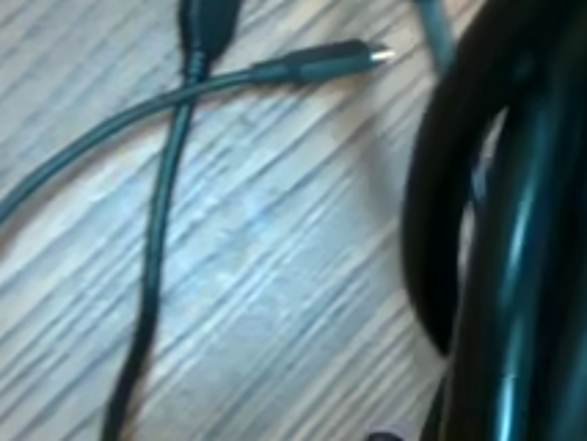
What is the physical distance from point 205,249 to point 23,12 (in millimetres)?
84

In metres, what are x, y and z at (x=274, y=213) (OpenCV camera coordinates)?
(-0.004, -0.002, 0.256)

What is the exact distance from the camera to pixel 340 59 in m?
0.265

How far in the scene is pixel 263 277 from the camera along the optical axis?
253 mm

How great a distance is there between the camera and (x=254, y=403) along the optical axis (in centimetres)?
24.7

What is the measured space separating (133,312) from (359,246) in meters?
0.063

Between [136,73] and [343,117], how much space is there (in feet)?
0.194

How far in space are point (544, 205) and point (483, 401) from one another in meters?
0.018

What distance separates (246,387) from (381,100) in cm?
9.0

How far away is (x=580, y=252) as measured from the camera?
8.0cm

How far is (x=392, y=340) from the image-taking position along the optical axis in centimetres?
25.1

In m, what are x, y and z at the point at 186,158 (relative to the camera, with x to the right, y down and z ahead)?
(-0.029, -0.018, 0.258)

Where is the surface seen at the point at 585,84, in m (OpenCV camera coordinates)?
(0.028, -0.013, 0.082)

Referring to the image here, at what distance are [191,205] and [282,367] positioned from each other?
51 millimetres

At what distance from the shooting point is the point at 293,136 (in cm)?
26.1

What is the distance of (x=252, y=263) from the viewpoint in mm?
254

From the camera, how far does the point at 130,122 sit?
0.259 m

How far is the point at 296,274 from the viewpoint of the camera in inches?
9.99
